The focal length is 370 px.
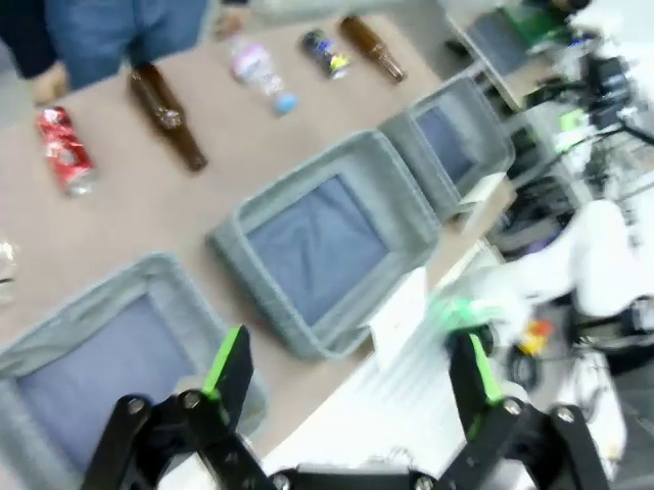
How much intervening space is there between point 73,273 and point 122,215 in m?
0.099

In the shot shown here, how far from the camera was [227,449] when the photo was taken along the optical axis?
0.081 m

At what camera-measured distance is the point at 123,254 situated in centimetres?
41.3

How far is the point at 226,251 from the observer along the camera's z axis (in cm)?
45.6

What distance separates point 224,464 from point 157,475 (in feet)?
0.107

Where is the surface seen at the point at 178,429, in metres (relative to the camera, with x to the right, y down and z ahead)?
(-0.039, 0.049, 0.090)

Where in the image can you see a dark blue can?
(325,52)

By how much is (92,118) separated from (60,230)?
18.0 centimetres

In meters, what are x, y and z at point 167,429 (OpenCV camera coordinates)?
(-0.042, 0.049, 0.089)

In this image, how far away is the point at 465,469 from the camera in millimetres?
72

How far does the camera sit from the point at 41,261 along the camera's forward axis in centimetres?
35.0

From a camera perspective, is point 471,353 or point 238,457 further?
point 471,353

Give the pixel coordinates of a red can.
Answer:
(64, 150)

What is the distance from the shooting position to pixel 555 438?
0.259ft

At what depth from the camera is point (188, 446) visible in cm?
9.2

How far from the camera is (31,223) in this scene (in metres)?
0.355

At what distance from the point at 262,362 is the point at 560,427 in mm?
439

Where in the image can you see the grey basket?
[480, 127]
